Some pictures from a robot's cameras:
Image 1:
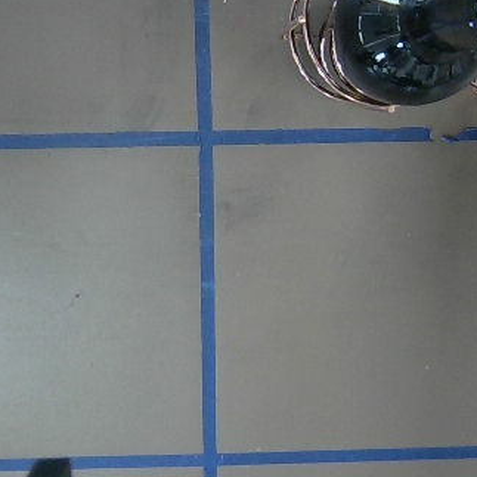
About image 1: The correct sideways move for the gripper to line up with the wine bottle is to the right.
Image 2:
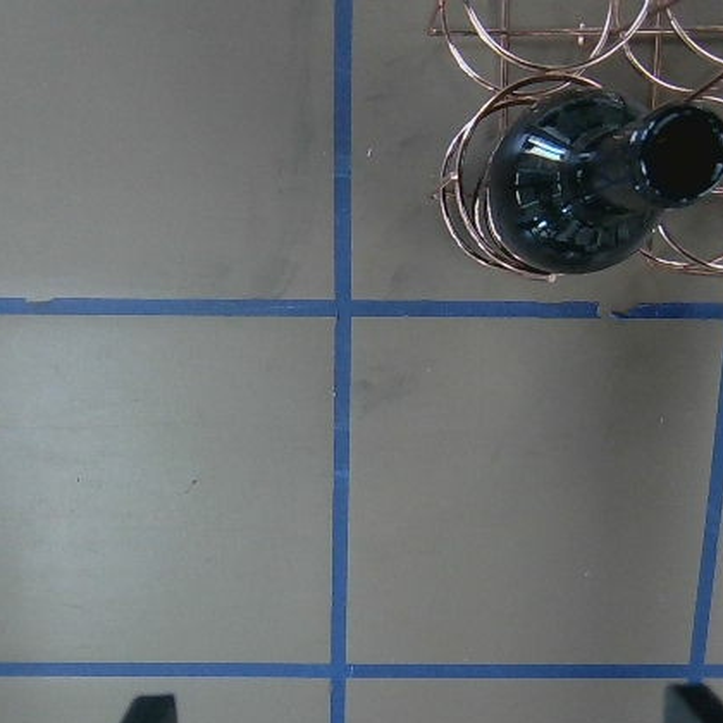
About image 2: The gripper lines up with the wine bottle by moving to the right.
